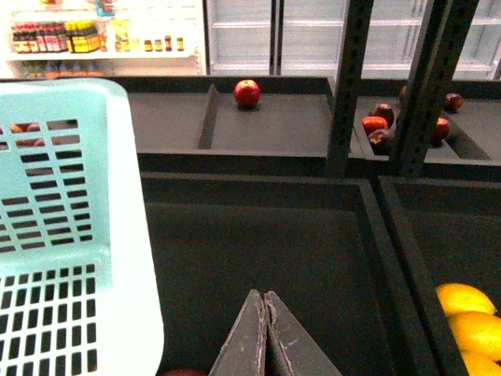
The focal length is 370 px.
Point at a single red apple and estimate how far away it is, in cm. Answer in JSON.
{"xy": [248, 92], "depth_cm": 135.7}
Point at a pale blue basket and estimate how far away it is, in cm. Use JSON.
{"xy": [46, 132], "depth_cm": 31.9}
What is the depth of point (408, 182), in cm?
78.6
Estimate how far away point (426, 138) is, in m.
0.773
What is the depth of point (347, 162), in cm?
84.3
